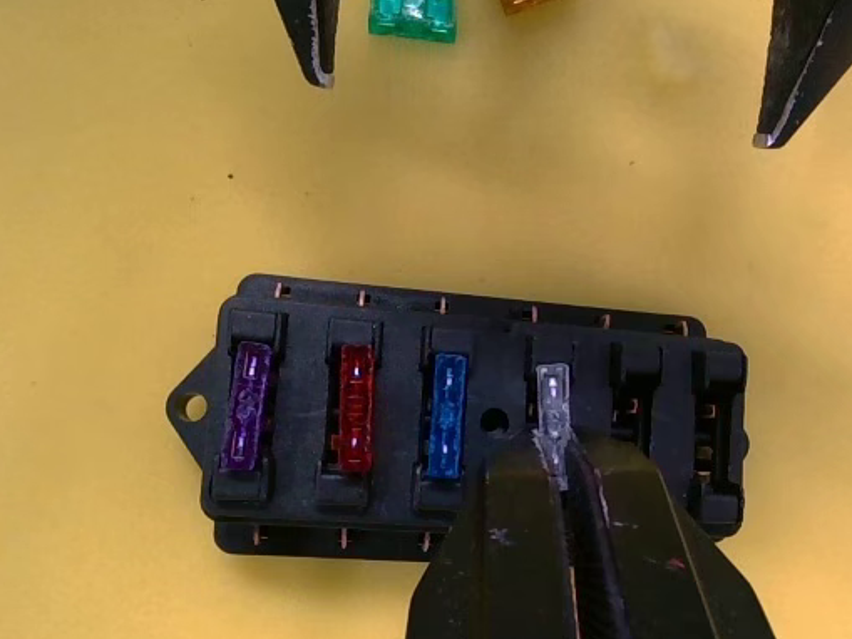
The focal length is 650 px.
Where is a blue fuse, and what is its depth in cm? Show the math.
Location: (449, 370)
Edge pixels: (443, 479), (451, 354)
Size in the image = √((451 − 443)² + (479 − 354)²) = 125 px
True size ≈ 2.1 cm
Distance from the camera = focal length × true size ÷ size in the image = 650 × 2.1 ÷ 125 = 10.9 cm
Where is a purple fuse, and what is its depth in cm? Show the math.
Location: (251, 377)
Edge pixels: (237, 471), (257, 344)
Size in the image = √((257 − 237)² + (471 − 344)²) = 129 px
True size ≈ 2.0 cm
Distance from the camera = focal length × true size ÷ size in the image = 650 × 2.0 ÷ 129 = 10.1 cm
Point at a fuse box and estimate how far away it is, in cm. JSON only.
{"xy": [359, 402], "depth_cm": 10.5}
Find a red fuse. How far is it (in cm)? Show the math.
Location: (352, 444)
Edge pixels: (351, 472), (354, 345)
Size in the image = √((354 − 351)² + (472 − 345)²) = 127 px
True size ≈ 2.1 cm
Distance from the camera = focal length × true size ÷ size in the image = 650 × 2.1 ÷ 127 = 10.7 cm
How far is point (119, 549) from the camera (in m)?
0.120
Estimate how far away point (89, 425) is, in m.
0.121
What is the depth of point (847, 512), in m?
0.141
